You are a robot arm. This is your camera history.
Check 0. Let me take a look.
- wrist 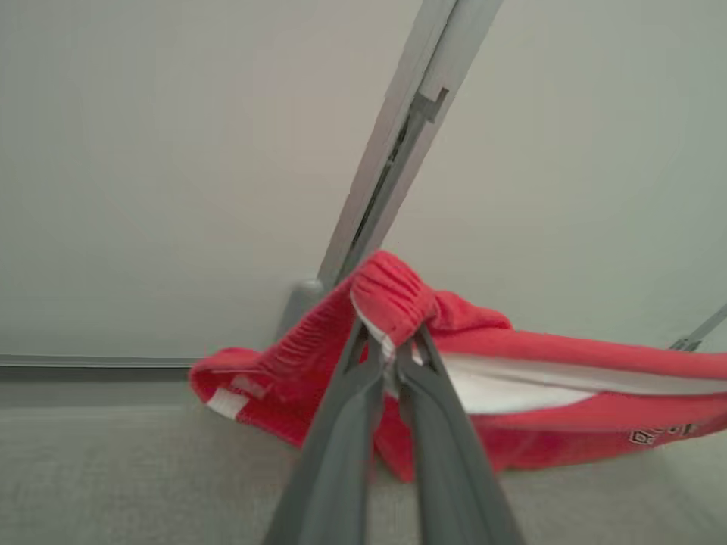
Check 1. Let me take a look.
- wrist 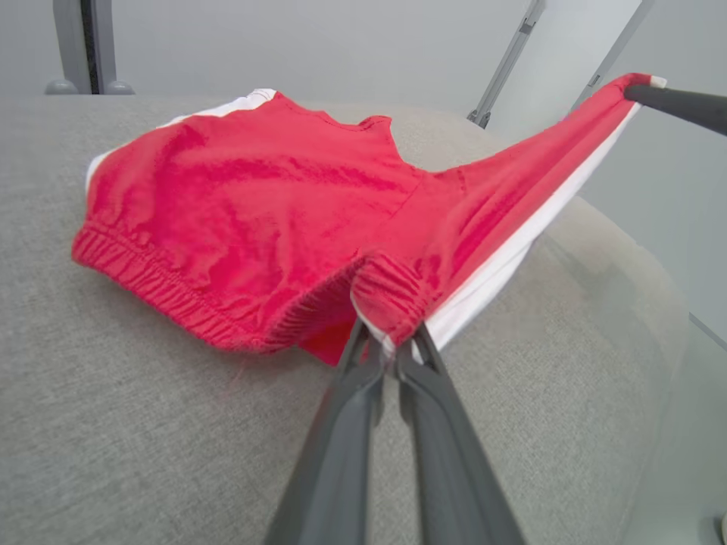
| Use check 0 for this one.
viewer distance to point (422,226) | 48.3 centimetres |
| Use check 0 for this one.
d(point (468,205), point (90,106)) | 39.6 centimetres |
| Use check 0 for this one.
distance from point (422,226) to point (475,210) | 7.7 centimetres |
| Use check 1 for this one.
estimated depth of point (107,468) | 12.8 centimetres |
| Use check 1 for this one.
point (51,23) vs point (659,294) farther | point (51,23) |
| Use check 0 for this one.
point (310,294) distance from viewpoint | 50.9 centimetres |
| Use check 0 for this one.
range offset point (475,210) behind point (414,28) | 14.9 centimetres |
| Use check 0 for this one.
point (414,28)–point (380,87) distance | 5.8 centimetres |
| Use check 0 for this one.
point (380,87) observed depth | 36.6 centimetres |
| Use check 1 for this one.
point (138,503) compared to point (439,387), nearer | point (439,387) |
